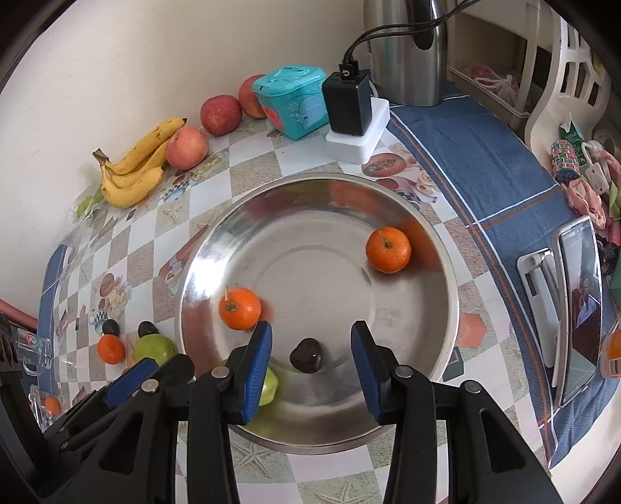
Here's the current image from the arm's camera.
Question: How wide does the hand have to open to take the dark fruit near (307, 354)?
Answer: Looks like 2.5 cm.

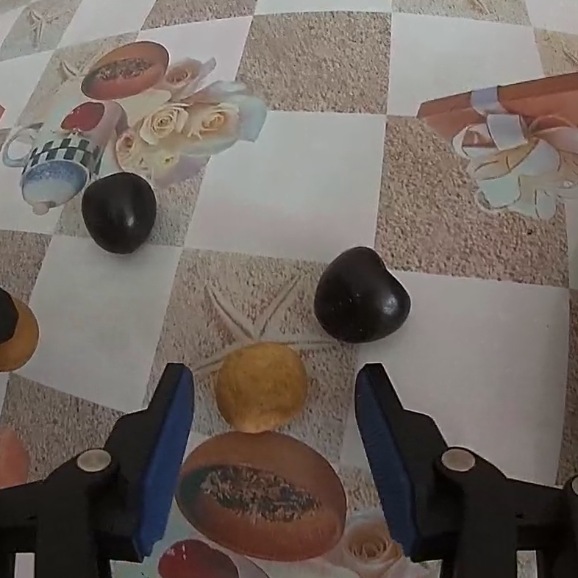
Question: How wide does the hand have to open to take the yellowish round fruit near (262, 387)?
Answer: Looks like 2.7 cm.

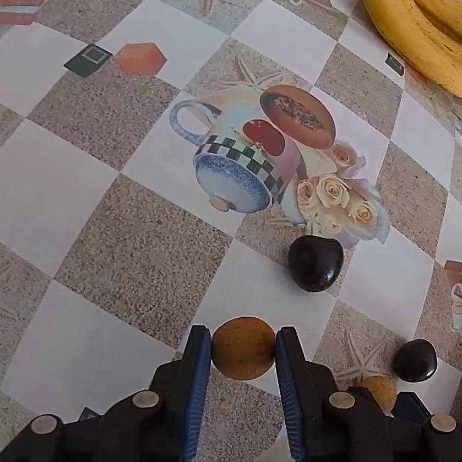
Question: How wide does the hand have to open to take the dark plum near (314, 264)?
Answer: Looks like 2.8 cm.

